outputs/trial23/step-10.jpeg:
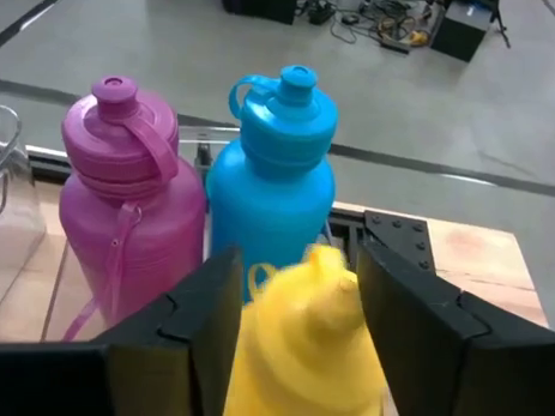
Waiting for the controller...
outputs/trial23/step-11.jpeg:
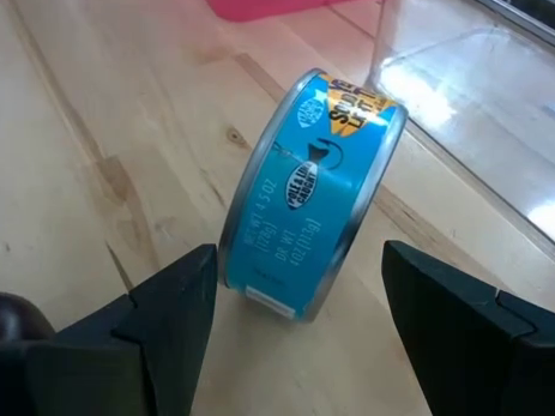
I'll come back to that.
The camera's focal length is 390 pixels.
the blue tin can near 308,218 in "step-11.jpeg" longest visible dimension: 72 mm
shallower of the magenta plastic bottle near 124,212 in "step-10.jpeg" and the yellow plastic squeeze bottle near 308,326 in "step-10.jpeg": The yellow plastic squeeze bottle
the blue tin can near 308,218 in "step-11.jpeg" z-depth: 103 mm
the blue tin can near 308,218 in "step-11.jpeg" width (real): 34 mm
